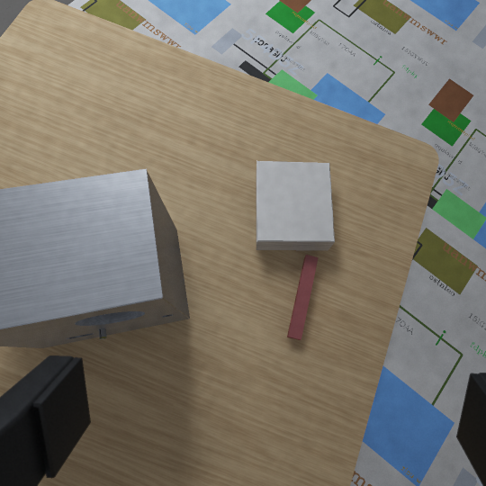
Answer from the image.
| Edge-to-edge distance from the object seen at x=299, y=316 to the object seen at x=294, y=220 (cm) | 0.6 |
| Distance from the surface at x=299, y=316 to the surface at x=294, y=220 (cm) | 7.9 |
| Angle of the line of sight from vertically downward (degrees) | 17 |
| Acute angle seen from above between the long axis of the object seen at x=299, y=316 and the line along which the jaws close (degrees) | 79 |
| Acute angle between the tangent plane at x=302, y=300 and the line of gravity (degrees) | 90 |
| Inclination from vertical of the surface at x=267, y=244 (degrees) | 2 |
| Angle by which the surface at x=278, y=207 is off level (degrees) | 0 |
